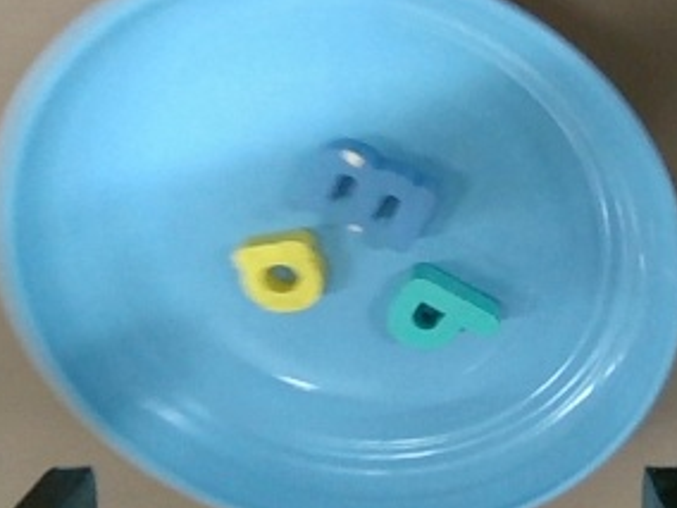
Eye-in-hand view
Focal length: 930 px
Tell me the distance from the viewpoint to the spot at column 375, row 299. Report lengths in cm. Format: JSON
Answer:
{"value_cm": 28.9}
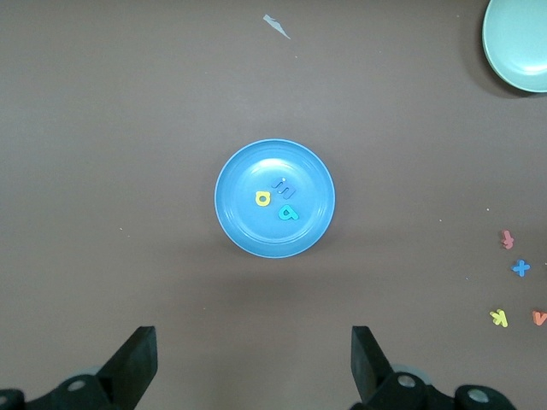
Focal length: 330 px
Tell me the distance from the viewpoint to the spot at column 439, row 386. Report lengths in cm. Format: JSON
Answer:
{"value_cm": 61.1}
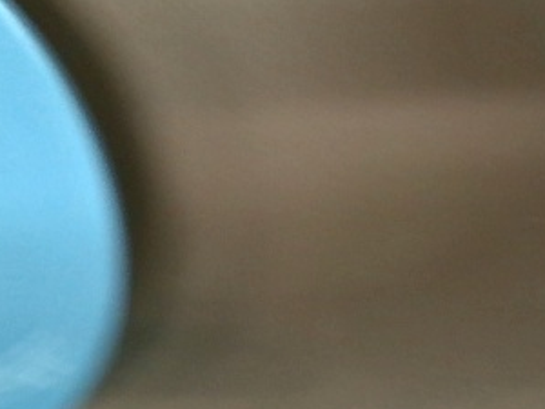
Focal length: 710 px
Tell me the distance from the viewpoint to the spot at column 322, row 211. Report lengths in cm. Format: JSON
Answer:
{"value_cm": 21.4}
